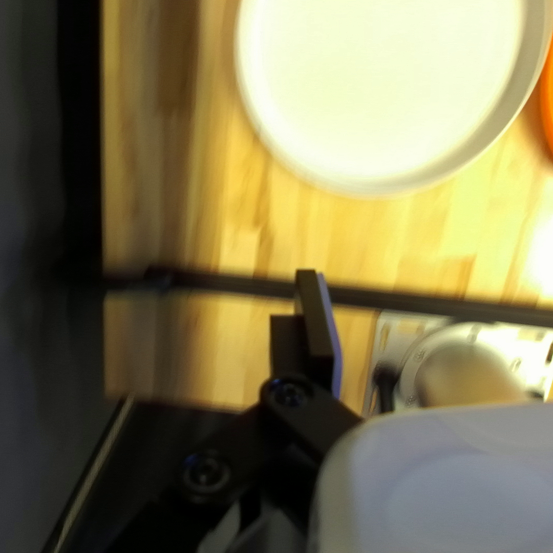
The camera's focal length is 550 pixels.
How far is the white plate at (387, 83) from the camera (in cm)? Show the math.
Physical size ≈ 23.5 cm
Edge pixels: (242, 97), (527, 97)
Size in pixels = 527 − 242 = 285 px
Distance from the camera = focal length × physical size ÷ size in pixels = 550 × 23.5 ÷ 285 = 45.4 cm
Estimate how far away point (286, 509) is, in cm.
10.9
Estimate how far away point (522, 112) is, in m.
0.474
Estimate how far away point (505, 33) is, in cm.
45.0
